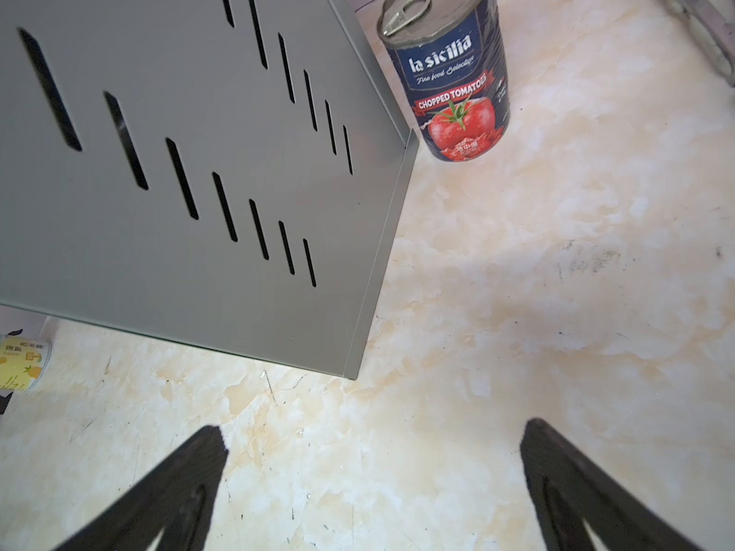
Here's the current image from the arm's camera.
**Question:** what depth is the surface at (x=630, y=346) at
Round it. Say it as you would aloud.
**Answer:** seventeen centimetres

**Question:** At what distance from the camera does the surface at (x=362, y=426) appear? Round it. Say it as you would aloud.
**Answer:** twenty-three centimetres

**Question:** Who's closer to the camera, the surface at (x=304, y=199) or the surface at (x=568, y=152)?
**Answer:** the surface at (x=304, y=199)

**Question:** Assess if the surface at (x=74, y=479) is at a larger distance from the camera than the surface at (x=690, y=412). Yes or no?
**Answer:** yes

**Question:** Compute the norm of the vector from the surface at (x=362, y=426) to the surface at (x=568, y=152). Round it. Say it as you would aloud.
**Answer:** twenty-four centimetres

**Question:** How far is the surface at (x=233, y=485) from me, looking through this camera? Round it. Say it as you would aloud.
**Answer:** twenty-six centimetres

